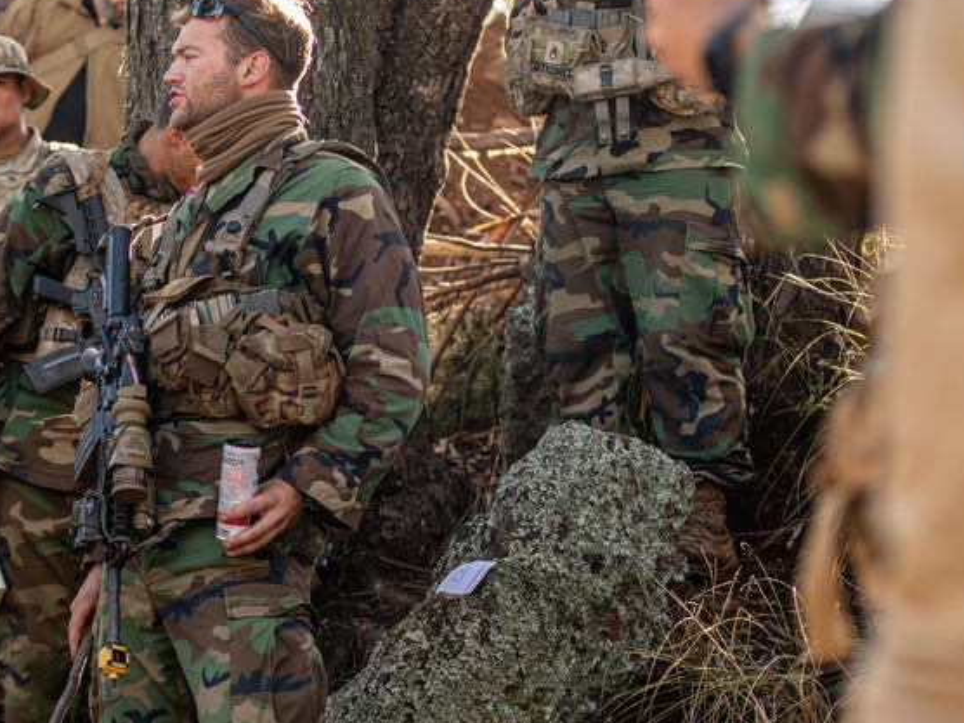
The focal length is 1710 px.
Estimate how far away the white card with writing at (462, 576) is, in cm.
500.8
